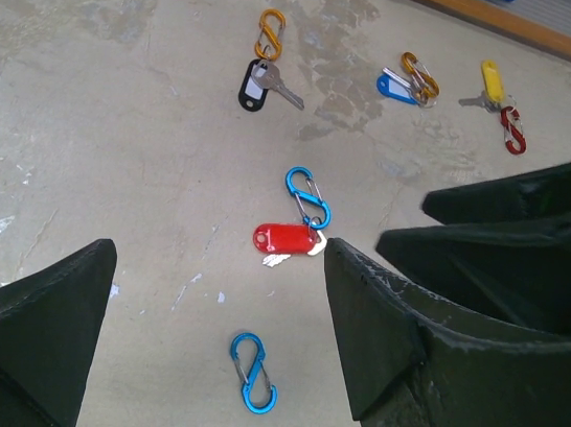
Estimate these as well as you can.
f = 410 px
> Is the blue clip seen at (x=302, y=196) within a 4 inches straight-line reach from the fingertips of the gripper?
no
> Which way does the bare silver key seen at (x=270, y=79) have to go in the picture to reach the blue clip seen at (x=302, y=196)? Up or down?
down
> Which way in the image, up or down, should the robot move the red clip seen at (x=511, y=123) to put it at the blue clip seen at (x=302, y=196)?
down
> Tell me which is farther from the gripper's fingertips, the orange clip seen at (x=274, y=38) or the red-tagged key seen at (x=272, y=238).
the orange clip
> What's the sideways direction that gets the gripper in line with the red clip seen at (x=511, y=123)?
right
